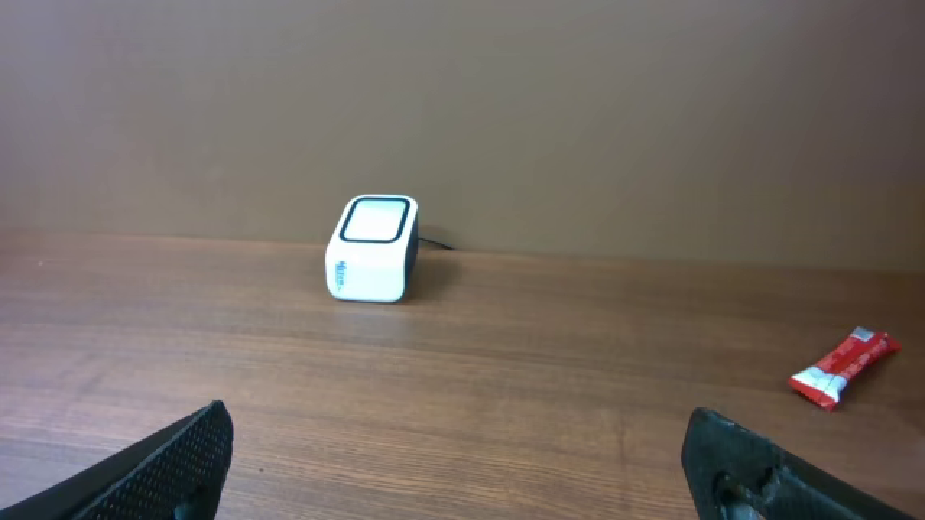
the depth at the red packet?
(A) 18.0 centimeters
(B) 37.2 centimeters
(C) 8.7 centimeters
B
Measure the sideways offset of the red packet from the jaws.
(A) 28.9 centimeters right
(B) 28.9 centimeters left
A
